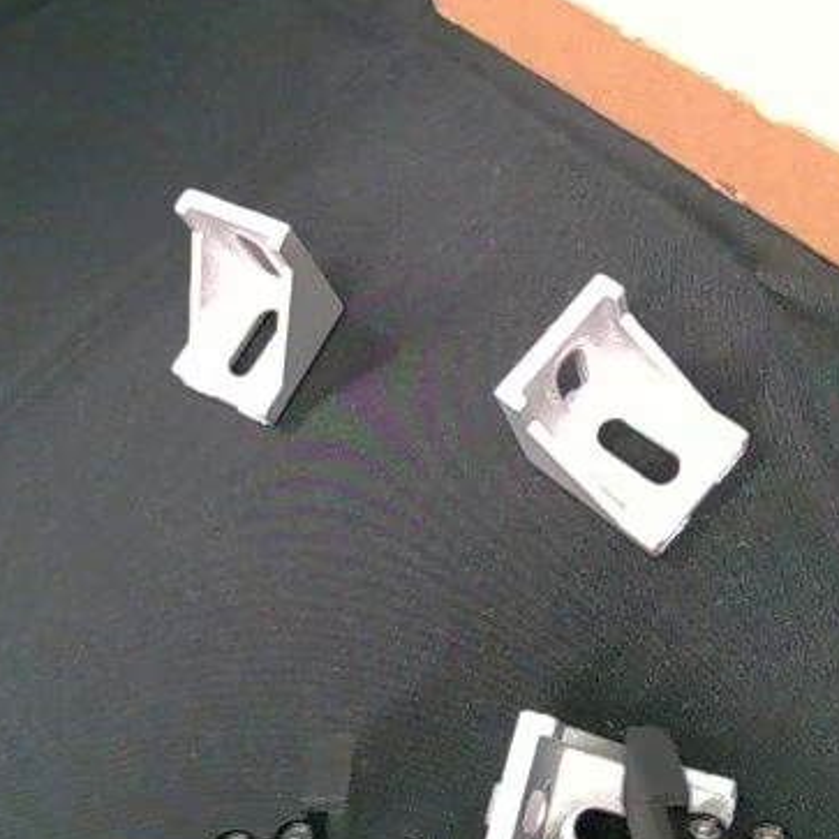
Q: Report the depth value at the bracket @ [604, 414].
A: approximately 21.6 cm
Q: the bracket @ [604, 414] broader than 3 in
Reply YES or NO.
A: NO
